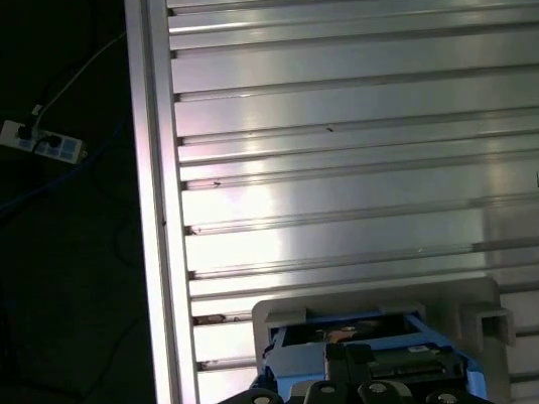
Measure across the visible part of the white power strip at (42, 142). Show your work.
Real size ≈ 7.1 cm
Opposite edges: (40, 154), (46, 131)
Size in the image = √((46 - 40)² + (154 - 131)²) = 24 px
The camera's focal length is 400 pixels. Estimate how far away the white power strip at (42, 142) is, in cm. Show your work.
Distance = focal length × real size / size in the image = 400 × 7.1 / 24 = 118.3 cm
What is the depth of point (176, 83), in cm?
35.9
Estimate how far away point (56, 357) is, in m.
1.152
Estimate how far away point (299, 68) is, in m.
0.362
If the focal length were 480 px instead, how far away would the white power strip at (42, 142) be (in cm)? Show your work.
Distance = focal length × real size / size in the image = 480 × 7.1 / 24 = 142.0 cm
